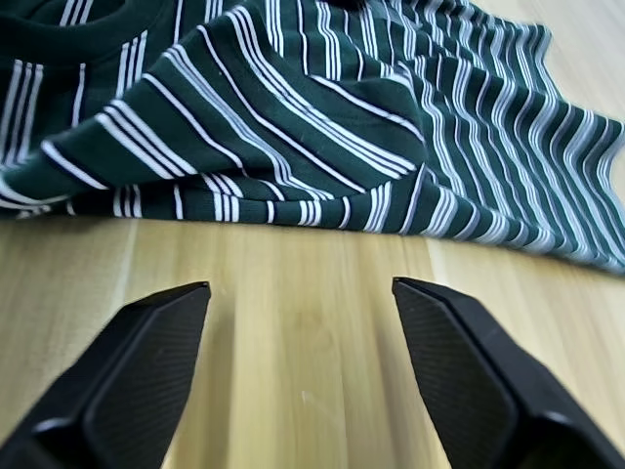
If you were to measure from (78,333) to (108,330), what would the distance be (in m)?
0.06

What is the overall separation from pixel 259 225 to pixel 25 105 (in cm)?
10.4

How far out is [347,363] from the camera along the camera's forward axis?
126 millimetres

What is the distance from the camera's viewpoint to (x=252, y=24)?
13.1cm

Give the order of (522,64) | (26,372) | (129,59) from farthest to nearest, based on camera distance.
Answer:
(522,64) > (129,59) > (26,372)

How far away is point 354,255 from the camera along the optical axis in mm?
146

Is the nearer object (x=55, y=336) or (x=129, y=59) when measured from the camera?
(x=55, y=336)

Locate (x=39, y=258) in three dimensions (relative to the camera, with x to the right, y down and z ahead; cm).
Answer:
(-10.1, 0.3, 11.0)

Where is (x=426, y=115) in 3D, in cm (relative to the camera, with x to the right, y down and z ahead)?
(7.5, -9.0, 19.7)

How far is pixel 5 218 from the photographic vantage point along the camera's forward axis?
0.11 meters

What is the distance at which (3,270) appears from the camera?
10.5cm

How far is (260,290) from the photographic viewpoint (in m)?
0.13

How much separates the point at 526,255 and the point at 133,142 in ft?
0.69

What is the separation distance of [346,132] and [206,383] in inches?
5.30

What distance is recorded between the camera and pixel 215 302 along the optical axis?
12.1 centimetres

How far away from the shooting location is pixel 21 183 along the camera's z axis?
0.08 m

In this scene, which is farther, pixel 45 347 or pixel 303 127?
pixel 303 127

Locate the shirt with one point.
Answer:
(294,118)
